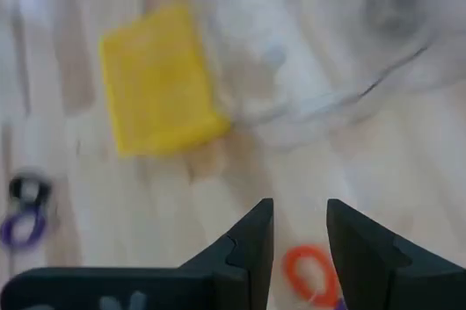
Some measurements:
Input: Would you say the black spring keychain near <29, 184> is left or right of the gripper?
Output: left
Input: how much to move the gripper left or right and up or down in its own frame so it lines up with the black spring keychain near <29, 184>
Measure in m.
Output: 0.30 left, 0.09 down
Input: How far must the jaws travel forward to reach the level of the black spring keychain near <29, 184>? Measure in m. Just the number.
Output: 0.21
